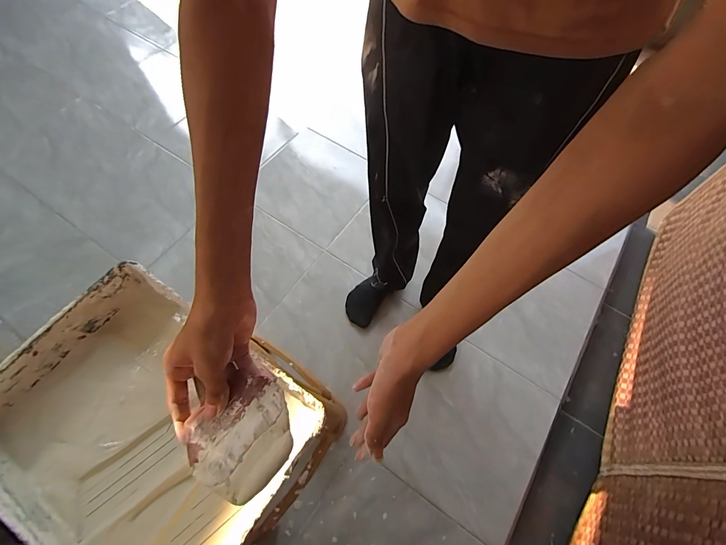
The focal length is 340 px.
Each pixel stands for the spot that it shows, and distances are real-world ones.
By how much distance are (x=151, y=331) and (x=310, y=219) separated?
2.226 ft

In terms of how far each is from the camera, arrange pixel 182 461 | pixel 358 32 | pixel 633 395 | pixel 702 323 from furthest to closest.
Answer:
pixel 358 32 → pixel 633 395 → pixel 702 323 → pixel 182 461

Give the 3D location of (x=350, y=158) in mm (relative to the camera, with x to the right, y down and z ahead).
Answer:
(-45, -405, 1222)

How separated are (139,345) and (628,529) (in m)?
0.931

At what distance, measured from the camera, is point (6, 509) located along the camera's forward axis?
1.180 feet

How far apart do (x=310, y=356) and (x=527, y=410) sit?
0.582 meters

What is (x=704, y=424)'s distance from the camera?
62.1 centimetres

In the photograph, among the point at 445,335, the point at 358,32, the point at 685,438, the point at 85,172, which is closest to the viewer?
the point at 445,335

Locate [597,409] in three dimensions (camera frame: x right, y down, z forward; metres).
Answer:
(0.639, 0.374, 0.936)

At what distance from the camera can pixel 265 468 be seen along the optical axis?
287 millimetres

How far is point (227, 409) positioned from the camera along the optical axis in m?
0.318

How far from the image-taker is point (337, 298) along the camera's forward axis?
40.43 inches

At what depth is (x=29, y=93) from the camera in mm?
1234

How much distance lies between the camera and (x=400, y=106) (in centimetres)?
54.5

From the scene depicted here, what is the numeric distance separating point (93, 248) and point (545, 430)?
1.477 m

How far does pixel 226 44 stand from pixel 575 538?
3.581 ft

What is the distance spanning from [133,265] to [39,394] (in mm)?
207

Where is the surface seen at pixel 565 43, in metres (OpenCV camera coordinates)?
(0.222, -0.251, 0.376)

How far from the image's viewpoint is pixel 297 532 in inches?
30.24

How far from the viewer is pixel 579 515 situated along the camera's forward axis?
80.9 centimetres

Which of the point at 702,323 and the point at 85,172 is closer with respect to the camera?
the point at 702,323

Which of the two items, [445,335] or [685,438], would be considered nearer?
[445,335]

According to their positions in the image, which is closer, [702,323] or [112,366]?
[112,366]
